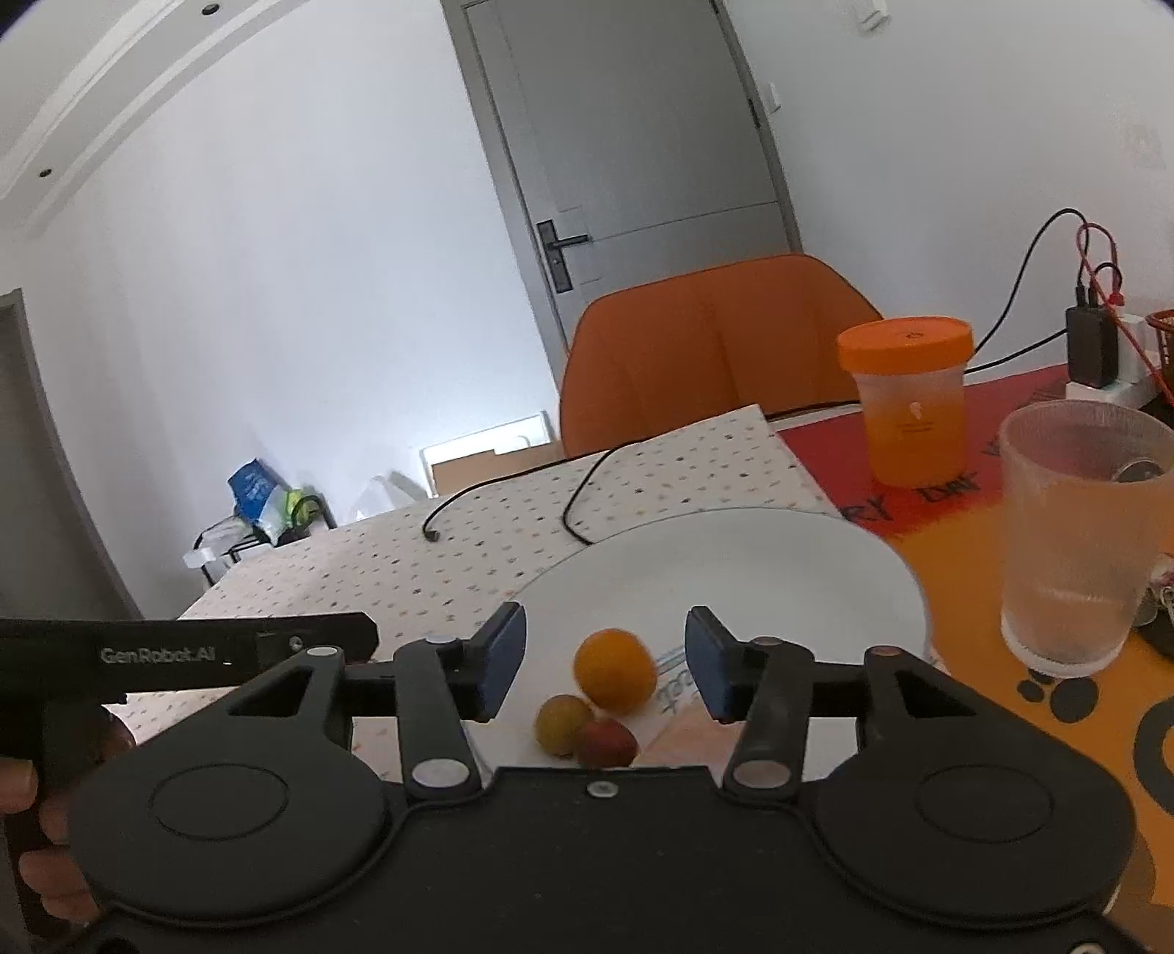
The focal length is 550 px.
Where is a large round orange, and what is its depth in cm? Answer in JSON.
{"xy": [613, 664], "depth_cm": 21.7}
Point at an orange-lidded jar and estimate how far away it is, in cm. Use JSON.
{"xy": [907, 365], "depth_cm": 29.5}
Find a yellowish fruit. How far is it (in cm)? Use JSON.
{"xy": [560, 717], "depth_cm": 20.6}
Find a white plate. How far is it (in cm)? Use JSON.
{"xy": [813, 581], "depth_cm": 25.1}
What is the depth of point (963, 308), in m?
0.80
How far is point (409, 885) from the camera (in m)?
0.04
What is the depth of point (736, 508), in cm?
29.8
